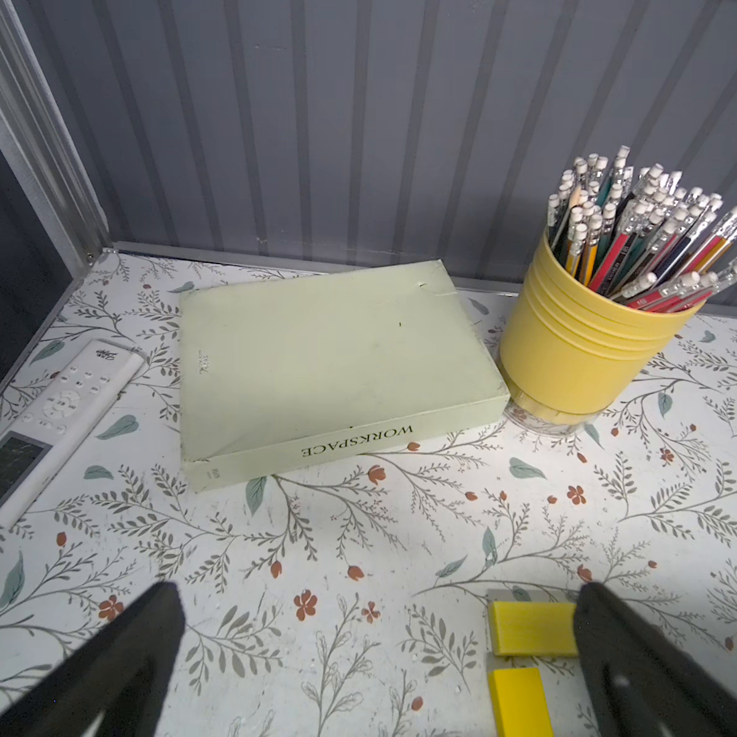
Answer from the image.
Would the white remote be cut away before the middle if you cropped the photo bit by bit from its right side?
=> no
Reading the picture like a line of English text, which of the pale green book or the white remote would you reach first?
=> the white remote
